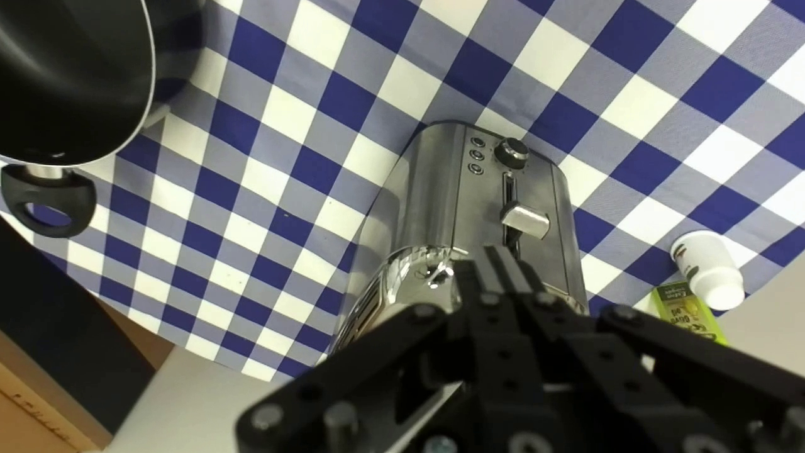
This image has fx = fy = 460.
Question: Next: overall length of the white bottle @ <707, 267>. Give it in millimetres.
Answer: 77 mm

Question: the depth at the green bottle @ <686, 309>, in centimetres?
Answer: 45.2 cm

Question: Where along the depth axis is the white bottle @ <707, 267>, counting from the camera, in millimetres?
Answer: 411 mm

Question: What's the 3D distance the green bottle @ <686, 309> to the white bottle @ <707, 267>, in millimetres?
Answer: 61 mm

